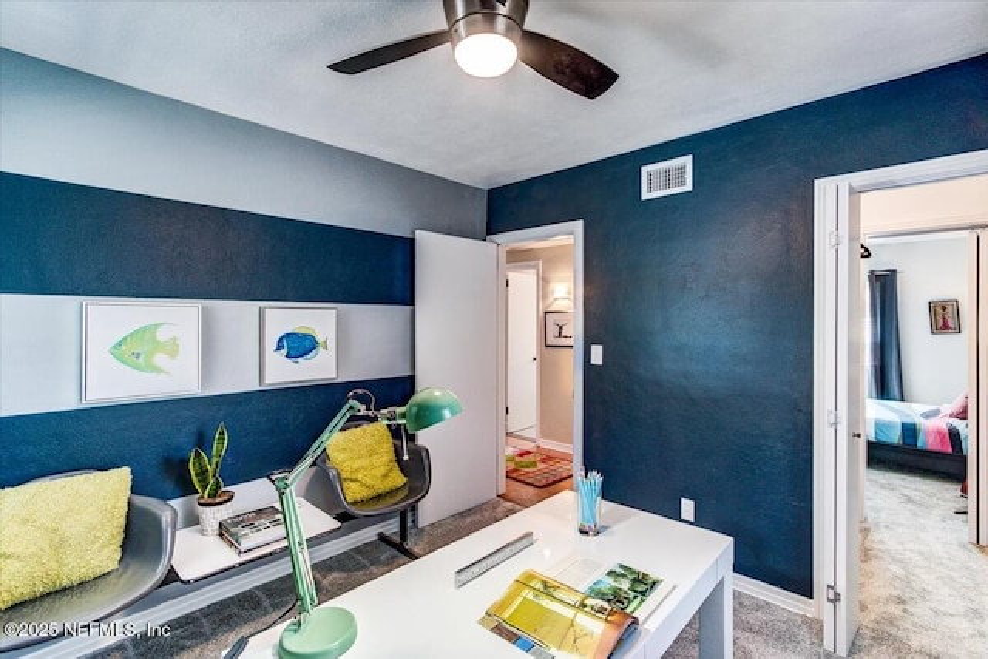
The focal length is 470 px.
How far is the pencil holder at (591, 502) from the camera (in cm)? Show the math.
Edges: (589, 470), (589, 535)
Physical size ≈ 24.4 cm
Apparent size = 535 - 470 = 65 px
Depth = focal length × physical size / apparent size = 470 × 24.4 / 65 = 176.4 cm
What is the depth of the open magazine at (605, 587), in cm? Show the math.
Edges: (564, 557), (660, 603)
Physical size ≈ 32.7 cm
Apparent size = √((660 - 564)² + (603 - 557)²) = 106 px
Depth = focal length × physical size / apparent size = 470 × 32.7 / 106 = 145.0 cm
